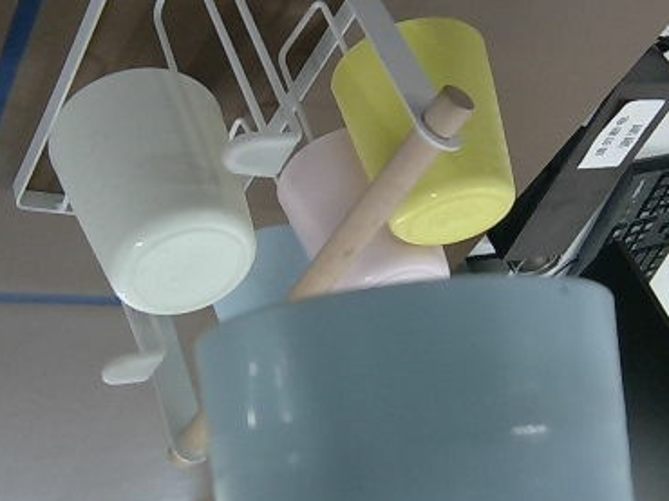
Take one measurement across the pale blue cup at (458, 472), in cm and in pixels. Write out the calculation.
Actual size ≈ 6.8 cm
Opposite edges: (218, 495), (629, 456)
Size in pixels = √((629 - 218)² + (495 - 456)²) = 413 px
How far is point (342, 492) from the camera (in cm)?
11.9
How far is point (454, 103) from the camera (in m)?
0.284
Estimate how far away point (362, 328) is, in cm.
12.2
